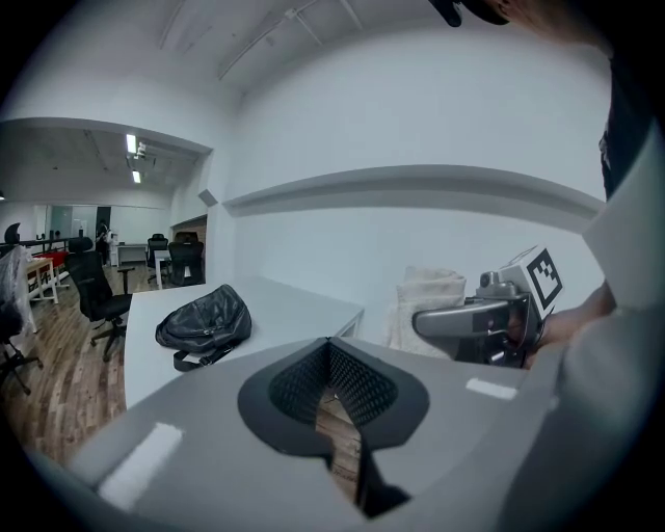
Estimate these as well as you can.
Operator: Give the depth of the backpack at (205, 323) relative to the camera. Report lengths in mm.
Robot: The backpack at (205, 323) sits about 431 mm away.
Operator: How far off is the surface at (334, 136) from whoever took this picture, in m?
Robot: Somewhere near 0.774 m.
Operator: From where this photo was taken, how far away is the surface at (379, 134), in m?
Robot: 0.643 m or so.
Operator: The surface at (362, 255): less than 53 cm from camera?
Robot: no
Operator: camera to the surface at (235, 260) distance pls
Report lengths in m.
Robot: The depth is 1.663 m.
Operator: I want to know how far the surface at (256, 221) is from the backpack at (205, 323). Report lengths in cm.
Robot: Straight line: 119.2 cm.
